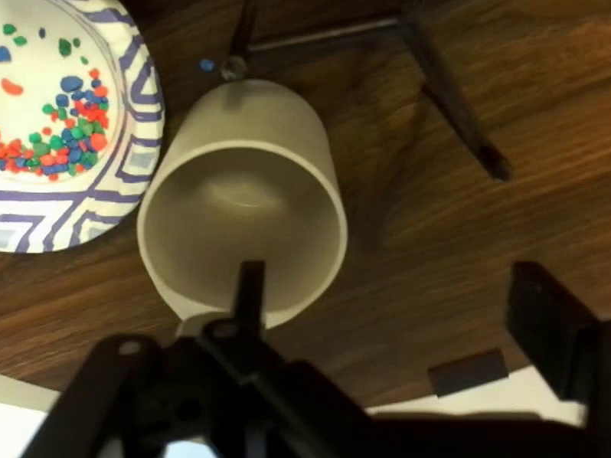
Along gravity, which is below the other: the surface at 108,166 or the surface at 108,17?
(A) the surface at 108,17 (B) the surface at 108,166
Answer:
B
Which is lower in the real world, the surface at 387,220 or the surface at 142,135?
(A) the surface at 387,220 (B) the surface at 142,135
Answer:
A
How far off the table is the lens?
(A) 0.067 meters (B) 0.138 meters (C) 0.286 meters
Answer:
C
